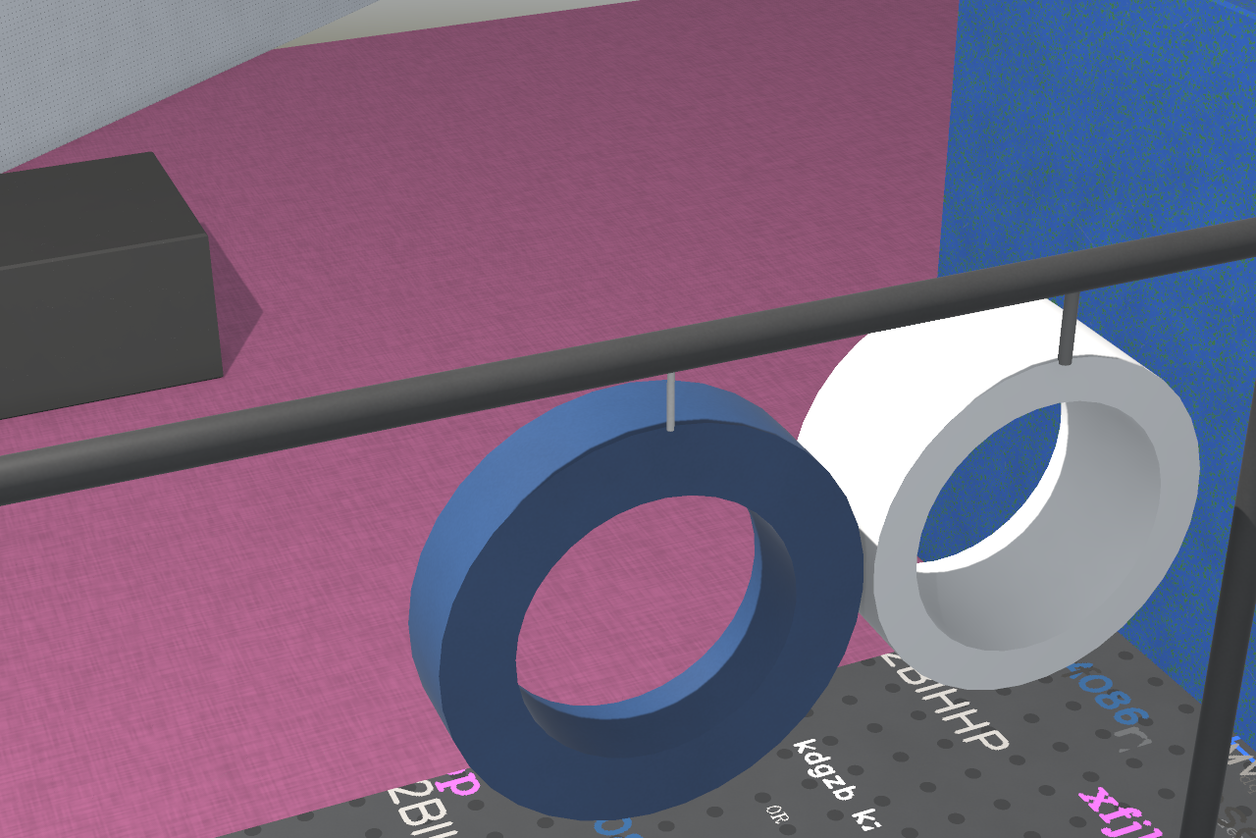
A straight line from the surface at (114, 189) to the surface at (1188, 813) would be 2.82 metres long.
Between the surface at (1188, 813) and the surface at (114, 189), the one more in the foreground is the surface at (1188, 813).
The surface at (1207, 748) is at a depth of 0.60 metres.
Out of the surface at (717, 648) and the surface at (1229, 410), closest to the camera is the surface at (717, 648).
The nearer to the camera, of the surface at (788, 792) and the surface at (286, 463), is the surface at (788, 792).
